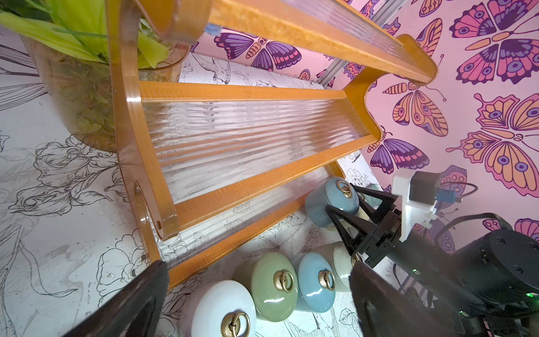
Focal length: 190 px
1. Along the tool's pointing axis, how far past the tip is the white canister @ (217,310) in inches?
2.1
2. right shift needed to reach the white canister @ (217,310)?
No
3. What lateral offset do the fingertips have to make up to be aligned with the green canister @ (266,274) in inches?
0.3 to the right
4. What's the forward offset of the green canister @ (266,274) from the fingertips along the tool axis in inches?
3.9
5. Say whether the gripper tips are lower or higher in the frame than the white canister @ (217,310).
Higher
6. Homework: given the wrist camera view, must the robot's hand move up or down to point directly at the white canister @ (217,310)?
down
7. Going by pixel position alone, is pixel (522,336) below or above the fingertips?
Below
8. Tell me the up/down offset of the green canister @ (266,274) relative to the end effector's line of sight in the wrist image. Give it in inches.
5.7 down
